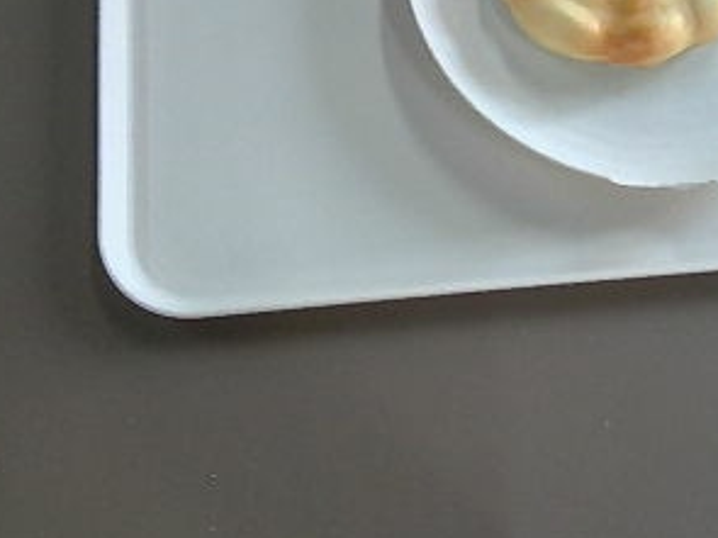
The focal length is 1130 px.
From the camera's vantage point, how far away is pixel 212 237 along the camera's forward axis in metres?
0.429

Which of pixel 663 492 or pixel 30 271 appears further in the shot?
pixel 30 271

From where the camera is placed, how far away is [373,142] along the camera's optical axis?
43.3 centimetres

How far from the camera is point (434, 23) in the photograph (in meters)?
0.431

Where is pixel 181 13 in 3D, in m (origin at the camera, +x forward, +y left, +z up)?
(0.452, 0.070, 0.101)

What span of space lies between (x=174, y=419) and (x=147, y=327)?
1.40 inches

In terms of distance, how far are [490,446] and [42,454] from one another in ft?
0.519

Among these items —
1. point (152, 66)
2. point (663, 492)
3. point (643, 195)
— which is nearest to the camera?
point (663, 492)

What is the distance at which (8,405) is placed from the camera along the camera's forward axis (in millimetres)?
421

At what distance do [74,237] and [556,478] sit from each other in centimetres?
19.8

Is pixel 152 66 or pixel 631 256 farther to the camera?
pixel 152 66

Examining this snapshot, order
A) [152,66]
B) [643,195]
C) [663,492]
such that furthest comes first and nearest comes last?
[152,66], [643,195], [663,492]

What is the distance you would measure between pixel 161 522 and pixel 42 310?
0.294 feet

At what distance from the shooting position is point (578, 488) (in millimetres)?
398

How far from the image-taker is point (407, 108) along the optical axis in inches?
17.15

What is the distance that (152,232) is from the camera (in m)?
0.431

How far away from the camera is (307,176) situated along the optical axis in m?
0.432

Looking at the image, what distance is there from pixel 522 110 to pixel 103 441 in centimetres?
19.5

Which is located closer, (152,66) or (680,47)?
(680,47)

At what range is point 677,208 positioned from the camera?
1.372 feet

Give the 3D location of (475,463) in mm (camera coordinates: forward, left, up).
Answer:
(402, -42, -69)

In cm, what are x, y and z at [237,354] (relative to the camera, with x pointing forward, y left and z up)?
(41.9, 4.4, -3.1)

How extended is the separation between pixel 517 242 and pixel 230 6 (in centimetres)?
14.8
